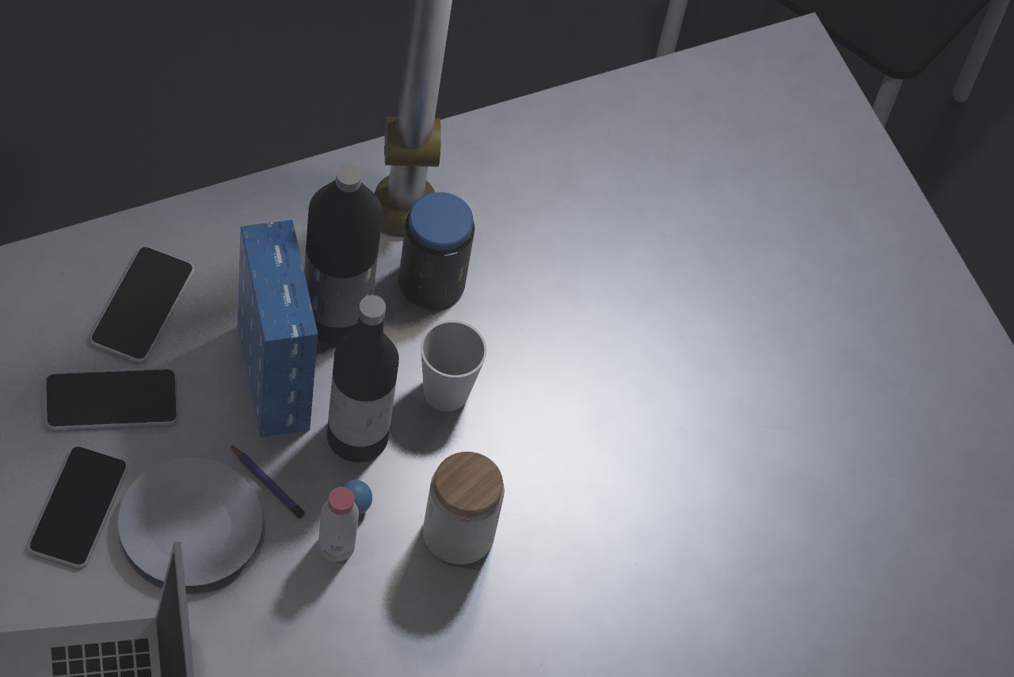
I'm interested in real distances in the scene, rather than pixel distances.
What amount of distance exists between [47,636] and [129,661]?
0.327ft

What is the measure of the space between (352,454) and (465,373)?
6.76 inches

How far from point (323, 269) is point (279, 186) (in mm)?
287

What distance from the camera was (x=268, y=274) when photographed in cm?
296.7

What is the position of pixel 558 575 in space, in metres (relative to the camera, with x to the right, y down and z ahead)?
(0.061, 0.284, 3.059)

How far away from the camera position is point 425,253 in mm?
3125

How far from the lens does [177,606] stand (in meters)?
2.785

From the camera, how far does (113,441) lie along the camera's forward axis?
3.089 m

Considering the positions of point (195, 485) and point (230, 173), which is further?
point (230, 173)

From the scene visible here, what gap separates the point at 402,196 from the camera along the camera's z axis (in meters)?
3.238

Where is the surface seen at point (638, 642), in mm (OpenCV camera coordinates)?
(157, 361, 3025)

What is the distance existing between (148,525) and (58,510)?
0.355 ft

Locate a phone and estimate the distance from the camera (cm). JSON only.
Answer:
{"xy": [78, 507], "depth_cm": 302.9}

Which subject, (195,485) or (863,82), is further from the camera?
(863,82)

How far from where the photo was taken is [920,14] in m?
3.845

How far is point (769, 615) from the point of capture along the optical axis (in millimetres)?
3062

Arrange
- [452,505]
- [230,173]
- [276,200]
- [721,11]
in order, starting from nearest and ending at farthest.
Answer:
[452,505], [276,200], [230,173], [721,11]

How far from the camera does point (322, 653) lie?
117.09 inches

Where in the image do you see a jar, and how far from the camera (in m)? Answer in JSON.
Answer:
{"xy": [463, 507], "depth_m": 2.939}
